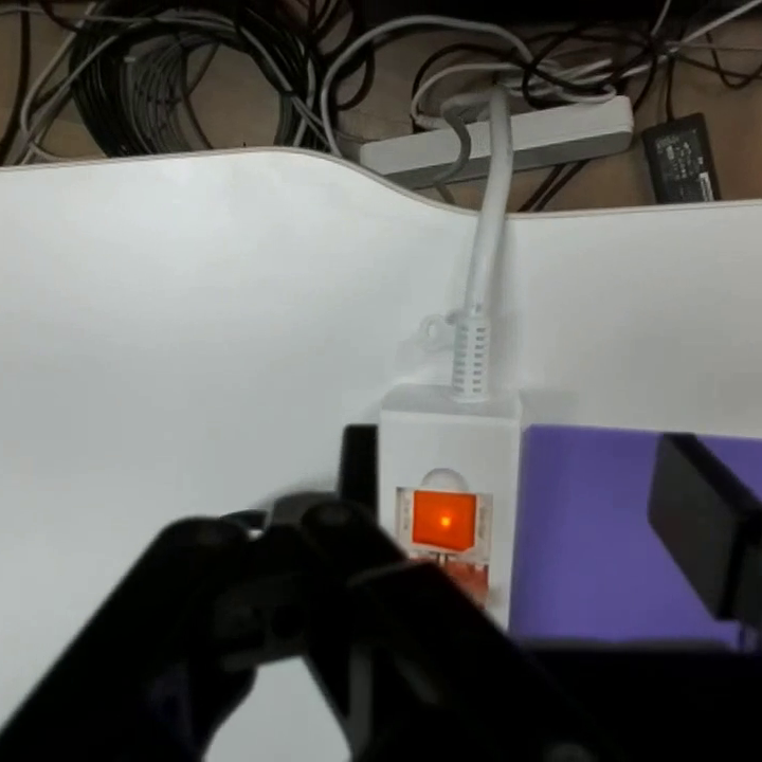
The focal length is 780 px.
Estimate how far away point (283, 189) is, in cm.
28.9
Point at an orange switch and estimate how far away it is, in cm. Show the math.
Location: (443, 509)
Edges: (413, 519), (475, 523)
Apparent size = sqrt((475 - 413)^2 + (523 - 519)^2) = 62 px
Physical size ≈ 2.1 cm
Distance from the camera = focal length * physical size / apparent size = 780 * 2.1 / 62 = 26.4 cm
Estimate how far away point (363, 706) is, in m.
0.10
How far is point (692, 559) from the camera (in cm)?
14.6
